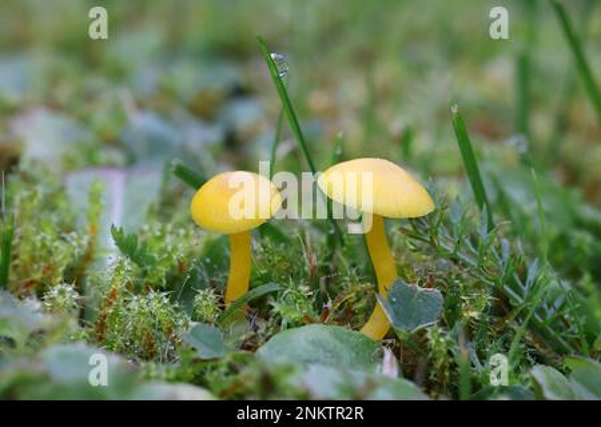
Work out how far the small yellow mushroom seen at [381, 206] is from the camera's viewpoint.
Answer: about 22.5cm
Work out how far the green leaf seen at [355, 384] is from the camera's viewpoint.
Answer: about 21.4cm
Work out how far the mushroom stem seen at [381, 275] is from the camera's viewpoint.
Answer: about 24.6cm
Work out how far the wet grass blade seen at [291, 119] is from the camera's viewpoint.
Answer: about 26.7cm
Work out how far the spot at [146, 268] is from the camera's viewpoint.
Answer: about 25.8cm
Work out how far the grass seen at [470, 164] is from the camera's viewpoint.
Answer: about 26.6cm
